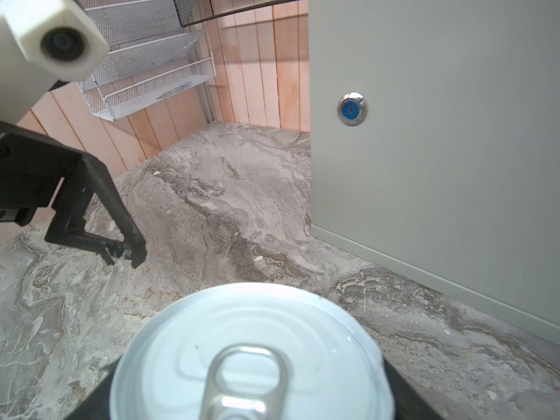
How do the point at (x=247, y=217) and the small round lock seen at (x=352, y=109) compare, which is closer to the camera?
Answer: the small round lock seen at (x=352, y=109)
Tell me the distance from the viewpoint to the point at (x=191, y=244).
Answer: approximately 14.1 inches
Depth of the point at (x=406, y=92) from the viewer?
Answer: approximately 7.5 inches
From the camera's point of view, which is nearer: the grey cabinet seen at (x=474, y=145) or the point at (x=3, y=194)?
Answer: the point at (x=3, y=194)
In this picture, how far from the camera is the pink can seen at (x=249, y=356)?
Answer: approximately 2.8 inches
